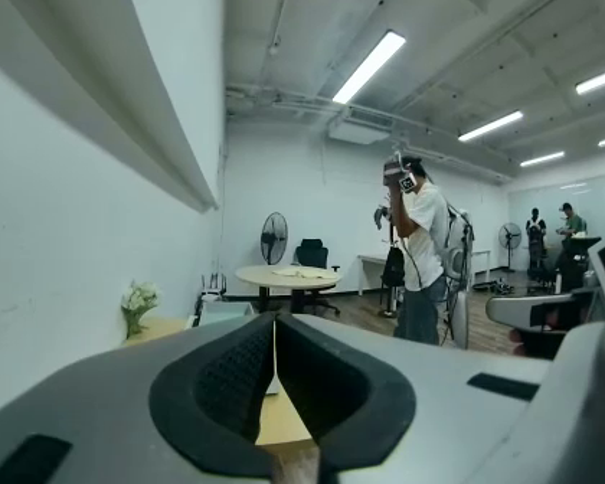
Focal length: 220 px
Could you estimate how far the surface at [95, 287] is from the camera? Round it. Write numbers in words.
Forty-one centimetres
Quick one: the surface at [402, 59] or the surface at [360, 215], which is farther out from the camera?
The surface at [360, 215]
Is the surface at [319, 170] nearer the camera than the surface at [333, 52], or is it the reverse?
The surface at [333, 52]
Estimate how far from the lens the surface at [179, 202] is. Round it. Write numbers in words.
One hundred twenty-four centimetres
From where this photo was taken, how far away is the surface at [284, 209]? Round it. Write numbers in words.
Three hundred forty-eight centimetres
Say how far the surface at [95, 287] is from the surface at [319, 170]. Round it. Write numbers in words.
Three hundred sixty centimetres
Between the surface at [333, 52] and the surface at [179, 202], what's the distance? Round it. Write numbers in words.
Two hundred thirty-two centimetres
